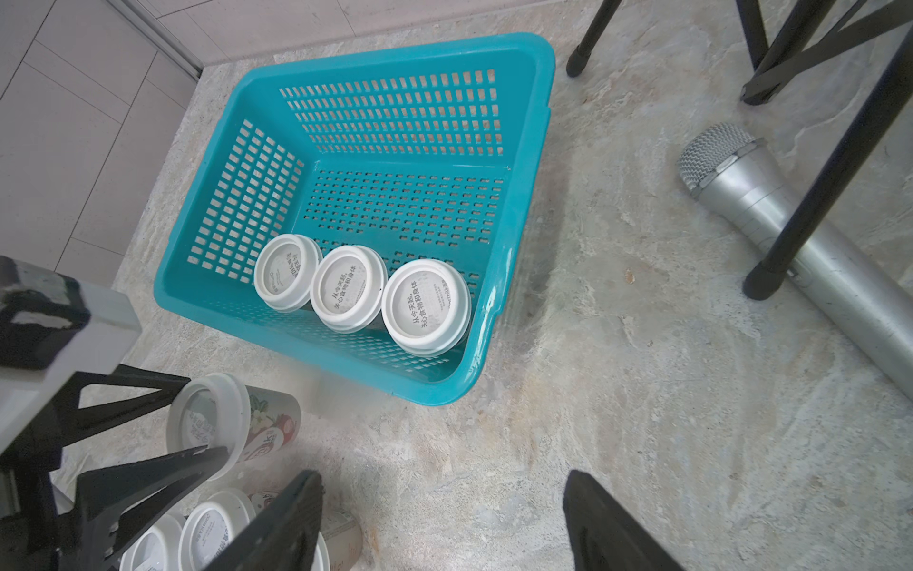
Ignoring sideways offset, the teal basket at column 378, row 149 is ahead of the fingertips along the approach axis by 14.0 in.
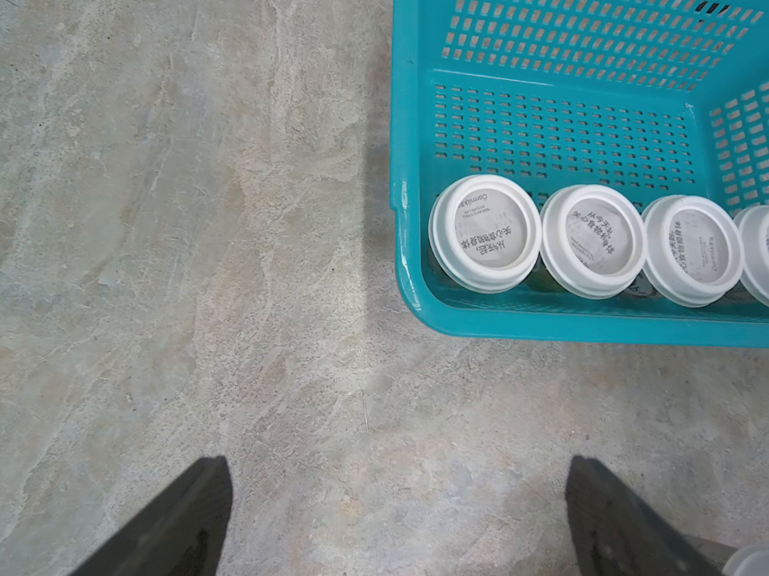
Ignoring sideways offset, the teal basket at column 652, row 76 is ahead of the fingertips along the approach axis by 13.2 in.
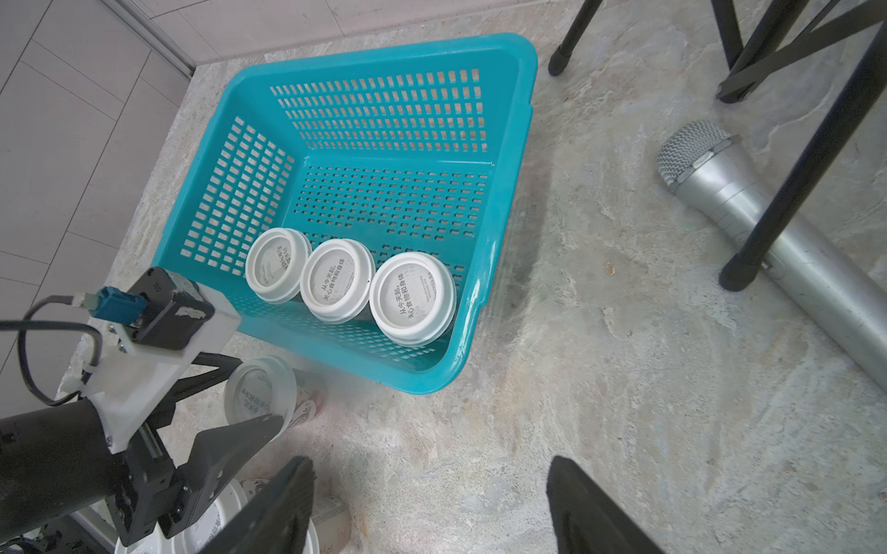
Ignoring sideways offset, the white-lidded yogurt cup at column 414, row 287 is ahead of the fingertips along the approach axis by 6.6 in.
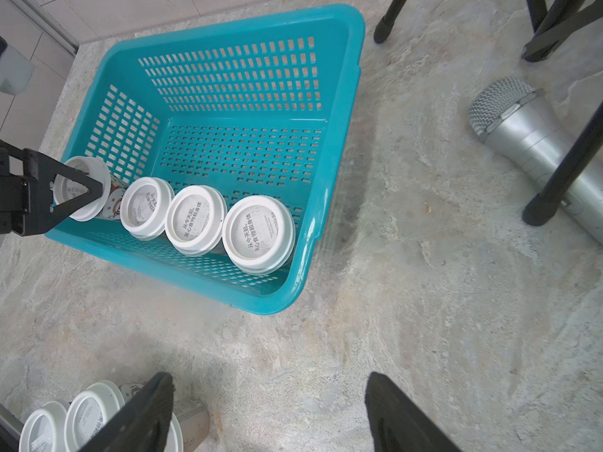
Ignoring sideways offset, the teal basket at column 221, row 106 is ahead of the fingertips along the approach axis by 13.6 in.
